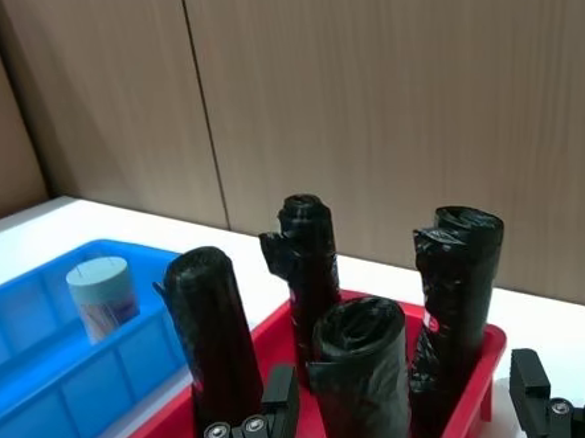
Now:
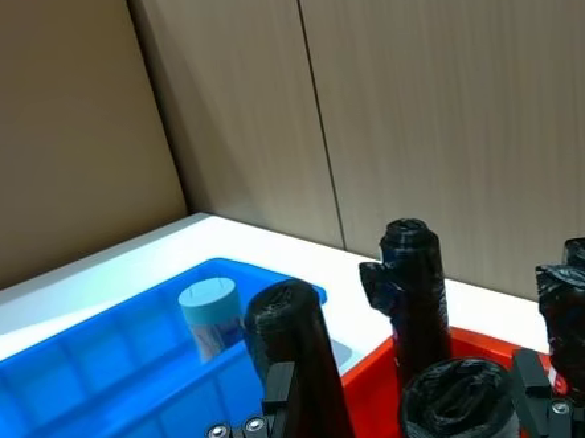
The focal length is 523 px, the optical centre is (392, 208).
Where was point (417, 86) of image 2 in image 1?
[301, 74]
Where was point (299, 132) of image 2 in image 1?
[180, 114]
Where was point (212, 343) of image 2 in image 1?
[105, 320]
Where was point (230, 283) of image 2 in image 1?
[122, 262]
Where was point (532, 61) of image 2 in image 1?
[406, 57]
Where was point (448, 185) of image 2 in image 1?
[330, 166]
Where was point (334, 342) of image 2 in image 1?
hidden
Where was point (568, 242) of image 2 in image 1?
[438, 210]
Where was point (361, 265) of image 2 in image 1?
[262, 235]
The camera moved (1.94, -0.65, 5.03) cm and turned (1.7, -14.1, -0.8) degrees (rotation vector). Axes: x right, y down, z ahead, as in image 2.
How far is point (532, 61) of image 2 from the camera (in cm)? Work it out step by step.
Match in image 1: (406, 57)
Lens distortion: small
Corrected for the turn = (406, 57) rotated by (-1.7, 14.1, 0.8) degrees = (540, 69)
Disparity in x = 540 − 532 = 8 px, too small to triangulate
Depth by eye ≈ 44.6 cm
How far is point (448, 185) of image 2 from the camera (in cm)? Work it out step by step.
Match in image 1: (330, 166)
Lens distortion: small
Corrected for the turn = (330, 166) rotated by (-1.7, 14.1, 0.8) degrees = (460, 182)
Disparity in x = 460 − 448 = 12 px
Pixels from centre = 460 − 392 = 68 px
Depth = (focal length × move right − pixels from centre × move ahead) ÷ disparity = (523 × 1.94 − 68 × 5.03) ÷ 12 = (1014.62 − 342.04) ÷ 12 = 672.58 ÷ 12 = 56.0 cm
